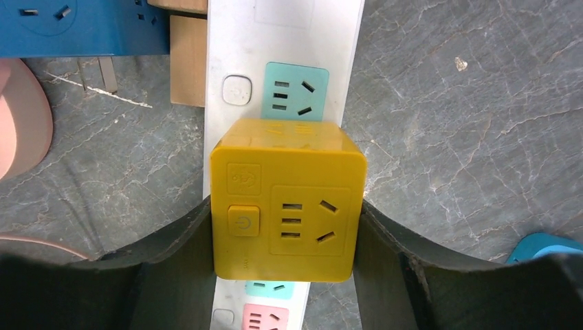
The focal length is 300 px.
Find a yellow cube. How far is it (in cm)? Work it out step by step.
Location: (288, 165)
Edge pixels: (211, 198), (361, 202)
Span in the image = sqrt((361 - 211)^2 + (202 - 198)^2) = 150 px
Actual span: about 5.7 cm
Depth = focal length * actual span / span in the image = 300 * 5.7 / 150 = 11.4 cm
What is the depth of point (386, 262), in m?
0.09
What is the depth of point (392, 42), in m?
0.18
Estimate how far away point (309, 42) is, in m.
0.15
